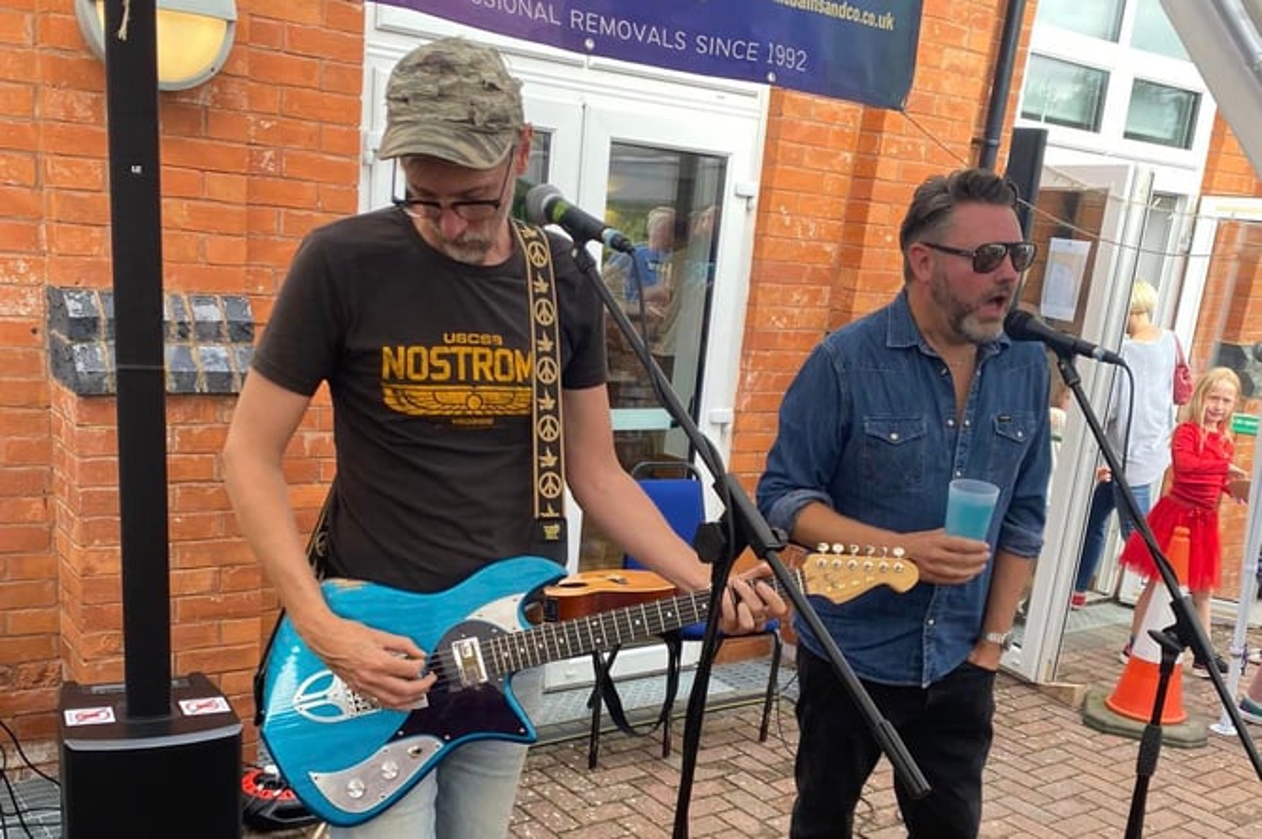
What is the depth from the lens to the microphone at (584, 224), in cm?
199.8
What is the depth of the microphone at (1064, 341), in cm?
266.2
